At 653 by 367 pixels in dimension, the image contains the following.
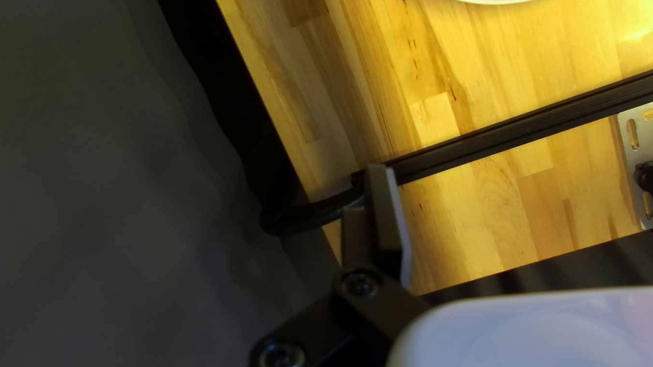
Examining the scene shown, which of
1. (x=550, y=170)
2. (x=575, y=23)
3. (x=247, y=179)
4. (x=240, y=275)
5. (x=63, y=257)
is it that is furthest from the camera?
(x=247, y=179)

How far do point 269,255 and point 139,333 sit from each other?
0.697 feet

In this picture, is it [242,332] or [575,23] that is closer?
[575,23]

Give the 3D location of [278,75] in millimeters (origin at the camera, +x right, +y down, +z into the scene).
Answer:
(-43, -95, 456)

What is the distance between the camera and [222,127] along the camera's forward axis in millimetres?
591

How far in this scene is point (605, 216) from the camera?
49.4 cm

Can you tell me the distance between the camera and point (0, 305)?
31.6 centimetres

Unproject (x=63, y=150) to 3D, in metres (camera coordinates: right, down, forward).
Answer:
(-0.200, -0.025, 0.392)

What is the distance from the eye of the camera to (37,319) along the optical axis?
1.094ft

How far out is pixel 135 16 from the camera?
20.16 inches

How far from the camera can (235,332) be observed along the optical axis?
0.503m

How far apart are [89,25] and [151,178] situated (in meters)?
0.144

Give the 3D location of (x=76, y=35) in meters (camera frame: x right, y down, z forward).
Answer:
(-0.211, -0.125, 0.437)

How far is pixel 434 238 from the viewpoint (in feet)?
1.689

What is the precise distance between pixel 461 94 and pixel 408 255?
1.212ft

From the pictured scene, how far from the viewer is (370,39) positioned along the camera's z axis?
0.438 m

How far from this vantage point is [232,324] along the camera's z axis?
1.647 feet

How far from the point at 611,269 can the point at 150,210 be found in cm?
44.8

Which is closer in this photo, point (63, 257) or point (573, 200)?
point (63, 257)

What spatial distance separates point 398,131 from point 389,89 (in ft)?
0.132

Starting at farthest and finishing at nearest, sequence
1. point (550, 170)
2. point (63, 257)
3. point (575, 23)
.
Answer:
point (550, 170), point (575, 23), point (63, 257)

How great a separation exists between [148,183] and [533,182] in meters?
0.354
